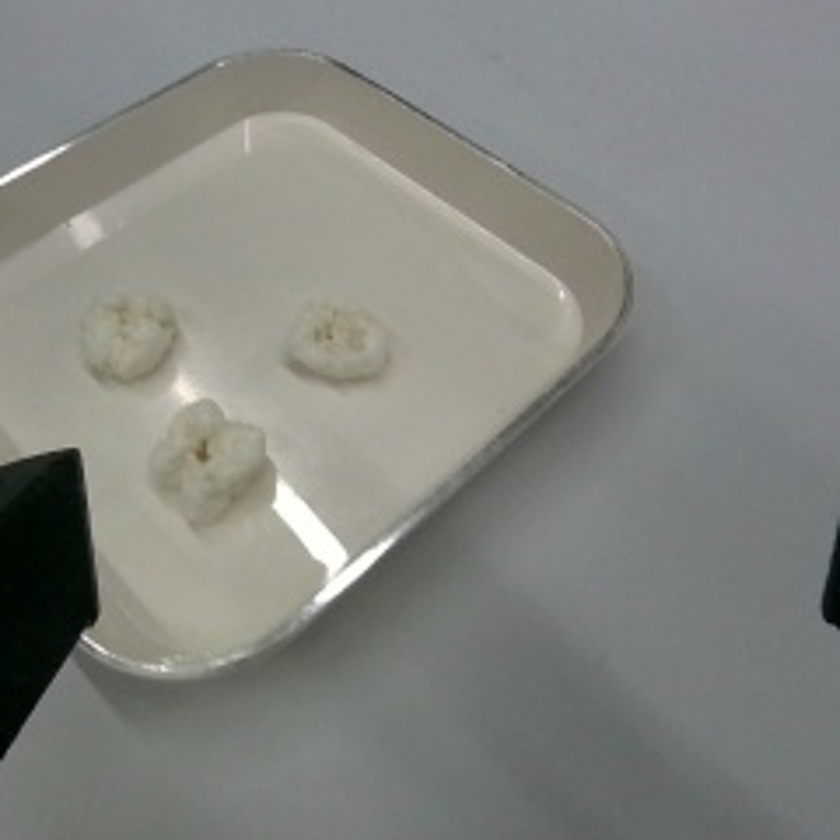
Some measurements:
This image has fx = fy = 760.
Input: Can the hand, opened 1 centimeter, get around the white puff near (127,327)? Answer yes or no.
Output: no
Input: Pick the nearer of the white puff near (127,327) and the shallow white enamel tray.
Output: the white puff
